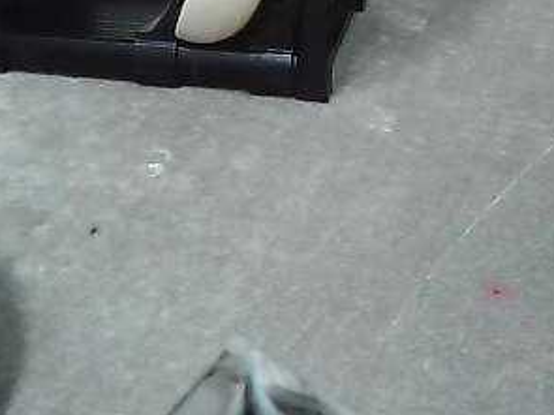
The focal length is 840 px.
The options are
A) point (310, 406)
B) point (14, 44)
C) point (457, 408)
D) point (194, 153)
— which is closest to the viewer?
point (310, 406)

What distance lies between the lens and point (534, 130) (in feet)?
1.255

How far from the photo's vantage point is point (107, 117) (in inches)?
16.14

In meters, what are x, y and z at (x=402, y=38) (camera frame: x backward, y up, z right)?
(-0.460, 0.092, 0.068)

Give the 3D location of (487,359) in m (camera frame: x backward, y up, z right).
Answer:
(-0.278, -0.050, 0.068)

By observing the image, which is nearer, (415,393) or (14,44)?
(415,393)

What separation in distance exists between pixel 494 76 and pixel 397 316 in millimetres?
176

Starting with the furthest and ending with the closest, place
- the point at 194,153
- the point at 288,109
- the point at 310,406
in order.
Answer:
the point at 288,109 > the point at 194,153 > the point at 310,406

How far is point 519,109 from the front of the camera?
0.396 m

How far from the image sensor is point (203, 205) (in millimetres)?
352

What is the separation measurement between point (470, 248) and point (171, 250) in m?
0.114

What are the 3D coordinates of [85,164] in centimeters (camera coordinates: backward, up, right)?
(-38.0, 2.0, -8.7)

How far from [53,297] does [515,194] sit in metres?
0.187

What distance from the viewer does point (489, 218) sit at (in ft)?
1.101

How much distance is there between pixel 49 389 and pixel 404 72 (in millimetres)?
245

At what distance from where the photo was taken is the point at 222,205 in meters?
0.351

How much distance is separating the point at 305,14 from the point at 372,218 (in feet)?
0.366

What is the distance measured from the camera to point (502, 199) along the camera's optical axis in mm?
344

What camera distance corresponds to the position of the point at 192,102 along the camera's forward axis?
0.418m

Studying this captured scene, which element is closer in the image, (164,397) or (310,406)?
(310,406)

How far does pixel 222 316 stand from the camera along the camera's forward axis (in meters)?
0.300

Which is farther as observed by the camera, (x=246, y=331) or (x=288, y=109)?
(x=288, y=109)

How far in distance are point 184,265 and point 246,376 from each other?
20.7 centimetres
